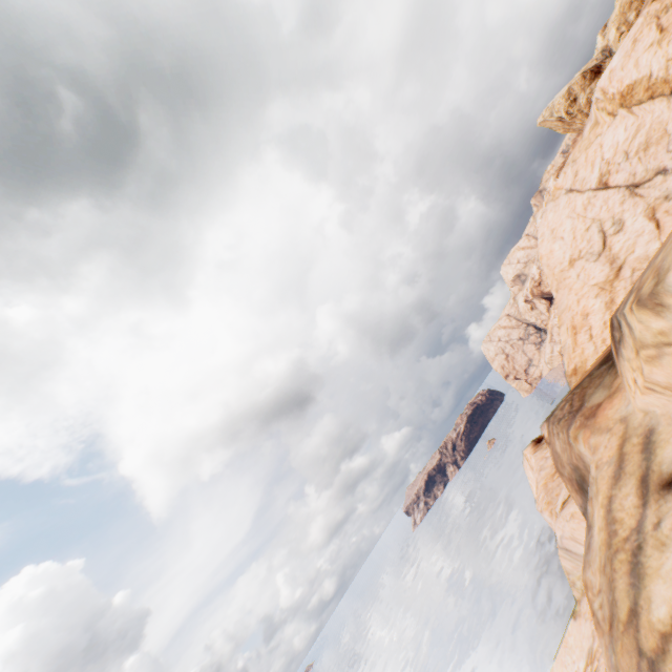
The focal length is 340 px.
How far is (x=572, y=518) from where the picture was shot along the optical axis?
44.8ft

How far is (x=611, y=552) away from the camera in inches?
246

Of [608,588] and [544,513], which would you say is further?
[544,513]

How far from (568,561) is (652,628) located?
10.7 meters

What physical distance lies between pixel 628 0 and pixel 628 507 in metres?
101

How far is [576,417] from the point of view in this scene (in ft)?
30.8

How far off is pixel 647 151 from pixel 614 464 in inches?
513

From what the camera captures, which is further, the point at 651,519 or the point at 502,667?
the point at 502,667

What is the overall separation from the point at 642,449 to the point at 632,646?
10.5 ft

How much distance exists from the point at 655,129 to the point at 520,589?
71.2 metres

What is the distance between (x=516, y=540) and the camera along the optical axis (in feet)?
232

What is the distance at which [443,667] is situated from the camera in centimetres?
6594

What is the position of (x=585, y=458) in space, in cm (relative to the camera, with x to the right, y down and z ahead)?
(634, 311, 855)

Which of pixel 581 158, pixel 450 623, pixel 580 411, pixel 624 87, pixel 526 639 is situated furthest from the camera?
pixel 450 623

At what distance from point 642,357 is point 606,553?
12.6 ft

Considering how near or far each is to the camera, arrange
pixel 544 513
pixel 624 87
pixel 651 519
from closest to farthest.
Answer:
pixel 651 519, pixel 624 87, pixel 544 513

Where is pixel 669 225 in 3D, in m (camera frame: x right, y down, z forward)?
(12.42, -4.13, 12.52)

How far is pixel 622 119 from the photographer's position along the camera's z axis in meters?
14.1

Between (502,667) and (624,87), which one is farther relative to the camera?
(502,667)

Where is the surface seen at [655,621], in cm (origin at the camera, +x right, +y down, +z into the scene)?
(474, 422, 498)

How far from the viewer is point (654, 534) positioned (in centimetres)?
554

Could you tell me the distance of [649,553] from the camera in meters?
5.50

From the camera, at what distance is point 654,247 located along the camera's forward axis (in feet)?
42.8
